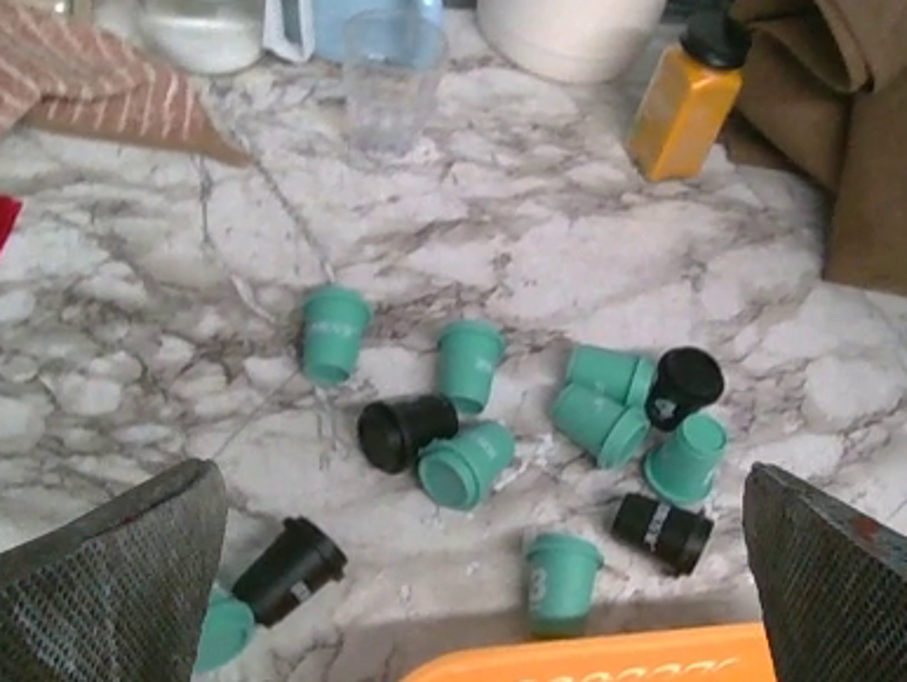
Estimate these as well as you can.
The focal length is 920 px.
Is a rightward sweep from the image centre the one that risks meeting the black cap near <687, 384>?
yes
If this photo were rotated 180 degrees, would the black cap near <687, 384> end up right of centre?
no
